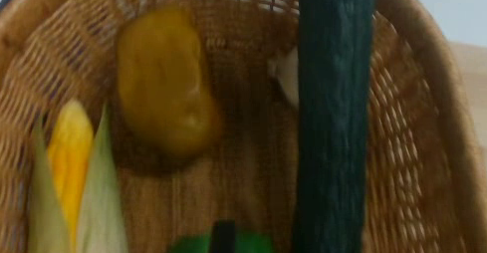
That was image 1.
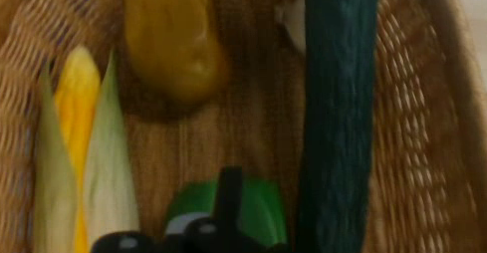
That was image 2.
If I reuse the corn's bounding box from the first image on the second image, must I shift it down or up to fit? Up
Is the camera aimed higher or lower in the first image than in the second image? Higher
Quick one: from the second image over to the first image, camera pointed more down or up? Up
